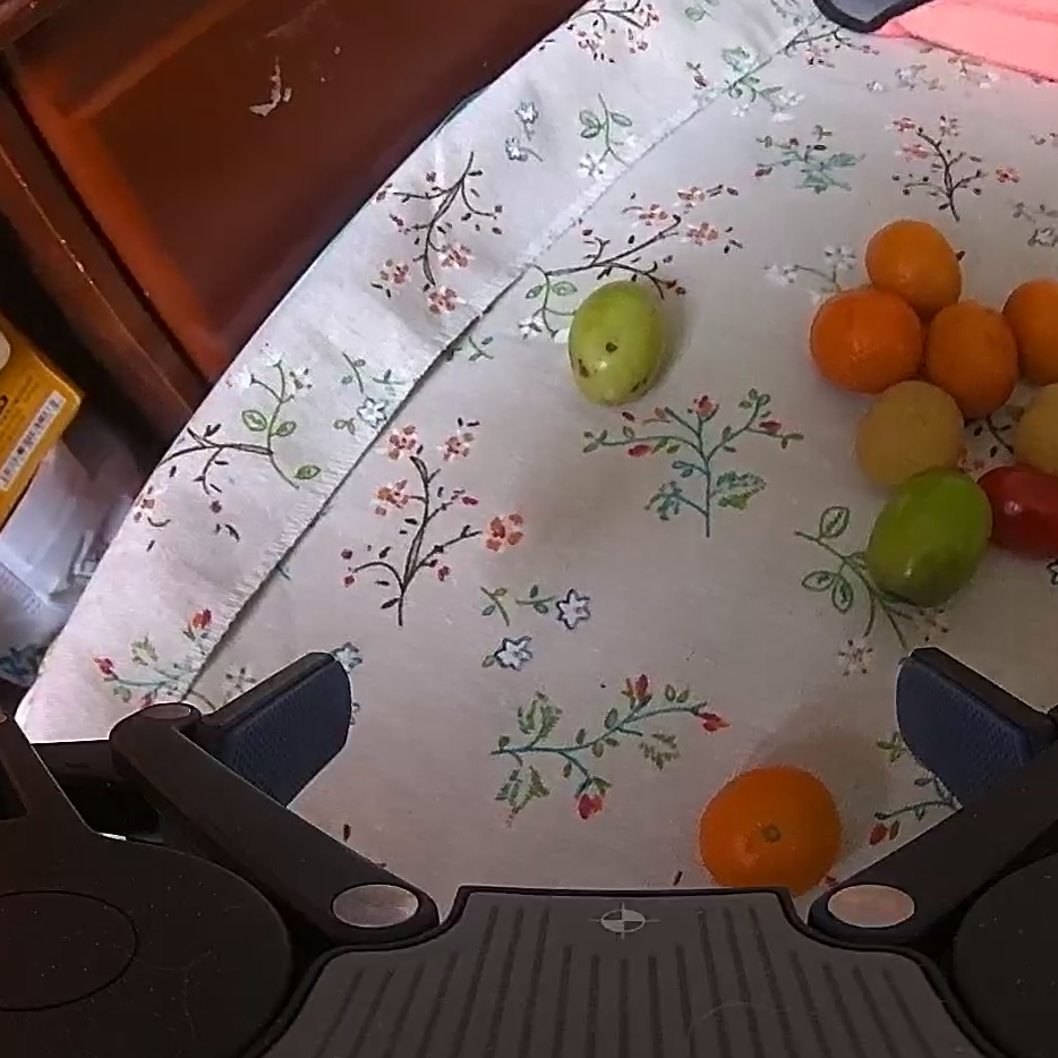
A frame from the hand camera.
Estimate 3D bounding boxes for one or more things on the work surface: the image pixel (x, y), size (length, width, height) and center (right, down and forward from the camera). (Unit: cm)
1. green jujube fruit: [930, 537], [3.1, 2.6, 2.3], [9.6, 0.6, 18.9] cm
2. orange tangerine: [971, 350], [2.6, 2.5, 2.7], [11.9, -4.1, 20.6] cm
3. orange tangerine: [865, 340], [2.9, 2.5, 2.6], [9.1, -4.6, 21.6] cm
4. green jujube fruit: [616, 335], [3.1, 2.5, 2.4], [2.5, -4.9, 23.4] cm
5. orange tangerine: [910, 258], [2.8, 2.3, 2.7], [11.2, -7.1, 22.4] cm

